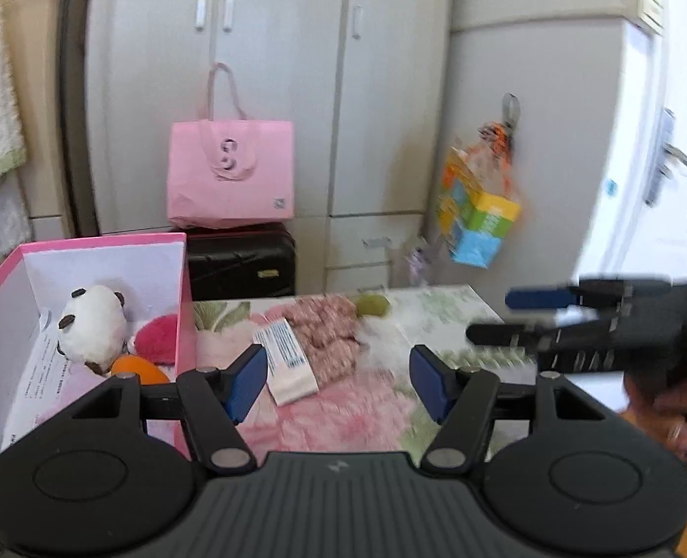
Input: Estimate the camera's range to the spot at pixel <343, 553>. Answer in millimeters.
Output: 41mm
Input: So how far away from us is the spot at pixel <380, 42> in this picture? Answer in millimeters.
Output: 899mm
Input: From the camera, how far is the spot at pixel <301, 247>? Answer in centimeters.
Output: 115.9cm
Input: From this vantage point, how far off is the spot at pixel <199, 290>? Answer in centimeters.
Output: 85.5cm
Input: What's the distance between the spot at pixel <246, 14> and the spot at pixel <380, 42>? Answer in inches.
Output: 15.3in
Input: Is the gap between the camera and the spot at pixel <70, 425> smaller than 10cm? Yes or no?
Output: yes
